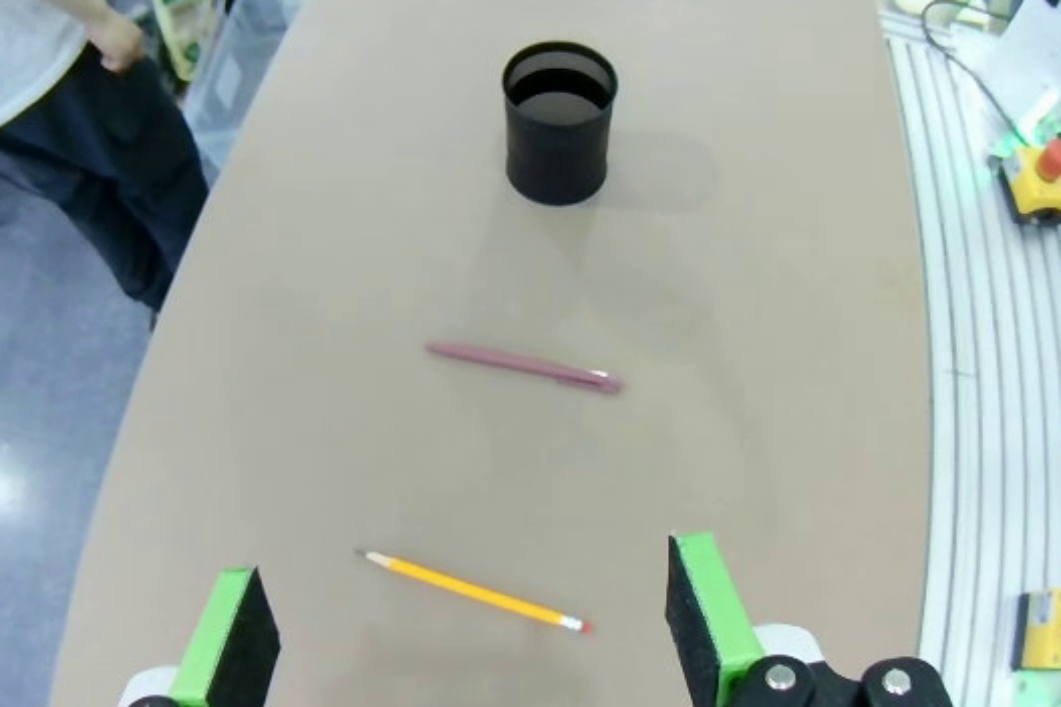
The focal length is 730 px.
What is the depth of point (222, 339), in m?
0.546
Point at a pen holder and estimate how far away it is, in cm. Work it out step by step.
Position in the image: (560, 85)
Opposite edges: (508, 123), (609, 123)
Span in the image = 609 - 508 = 101 px
Actual span ≈ 7.1 cm
Depth = focal length * actual span / span in the image = 730 * 7.1 / 101 = 51.3 cm
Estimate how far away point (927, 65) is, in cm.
75.2
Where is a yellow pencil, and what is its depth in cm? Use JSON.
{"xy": [385, 562], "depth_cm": 46.7}
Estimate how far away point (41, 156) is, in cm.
104.0
